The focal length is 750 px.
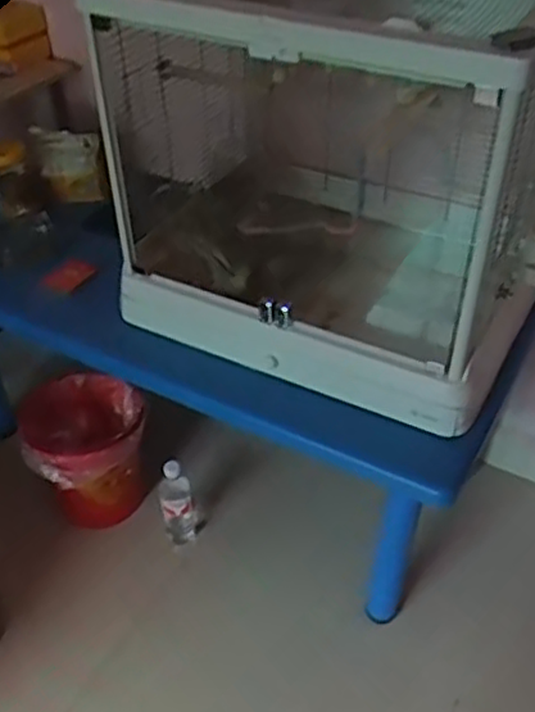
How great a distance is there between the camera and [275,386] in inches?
49.72

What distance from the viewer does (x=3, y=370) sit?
1663 millimetres

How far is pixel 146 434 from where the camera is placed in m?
1.54

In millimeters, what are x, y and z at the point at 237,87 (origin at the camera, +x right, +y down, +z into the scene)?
(-50, -453, 1296)

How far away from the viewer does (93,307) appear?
1.39m

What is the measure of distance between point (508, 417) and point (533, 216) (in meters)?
0.68

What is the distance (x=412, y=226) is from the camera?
1391mm

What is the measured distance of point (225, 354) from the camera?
4.172 ft

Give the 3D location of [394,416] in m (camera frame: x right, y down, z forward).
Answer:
(0.198, 0.094, 1.166)

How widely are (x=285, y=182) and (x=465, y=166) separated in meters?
0.36

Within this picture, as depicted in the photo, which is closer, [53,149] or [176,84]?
[176,84]

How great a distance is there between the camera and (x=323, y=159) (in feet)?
4.58

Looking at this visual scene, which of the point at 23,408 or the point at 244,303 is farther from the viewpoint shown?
the point at 23,408

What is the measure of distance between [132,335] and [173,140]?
1.150ft

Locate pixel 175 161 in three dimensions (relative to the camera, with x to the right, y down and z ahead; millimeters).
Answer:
(-152, -320, 1253)

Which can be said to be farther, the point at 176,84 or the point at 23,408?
the point at 23,408

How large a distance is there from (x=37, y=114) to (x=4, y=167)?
30.6cm

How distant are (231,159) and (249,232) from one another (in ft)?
0.62

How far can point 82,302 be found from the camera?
54.58 inches

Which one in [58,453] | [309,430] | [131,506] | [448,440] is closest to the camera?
[448,440]

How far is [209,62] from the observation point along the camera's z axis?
1205 millimetres

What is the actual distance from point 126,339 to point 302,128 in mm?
494

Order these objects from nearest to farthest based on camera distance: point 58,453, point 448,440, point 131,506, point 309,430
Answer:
point 448,440 → point 309,430 → point 58,453 → point 131,506
